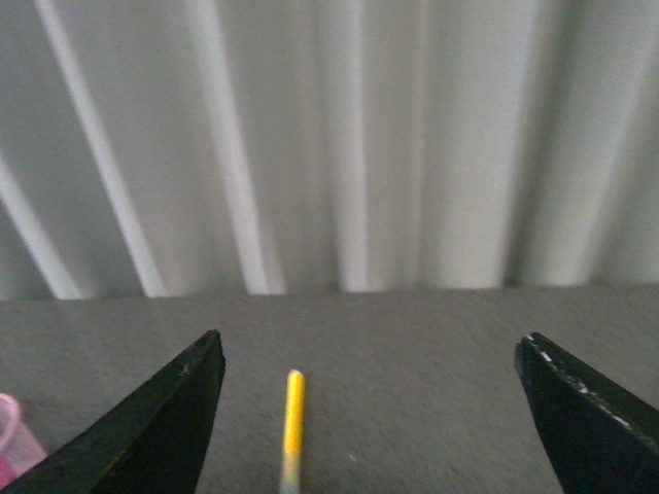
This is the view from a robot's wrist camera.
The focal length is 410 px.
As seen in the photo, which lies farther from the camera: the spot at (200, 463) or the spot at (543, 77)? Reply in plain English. The more distant is the spot at (543, 77).
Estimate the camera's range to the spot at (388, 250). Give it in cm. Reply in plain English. 60 centimeters, roughly.
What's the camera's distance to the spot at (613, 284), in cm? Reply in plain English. The spot at (613, 284) sits about 63 centimeters away.
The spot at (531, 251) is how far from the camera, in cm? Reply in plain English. 62 centimeters from the camera.
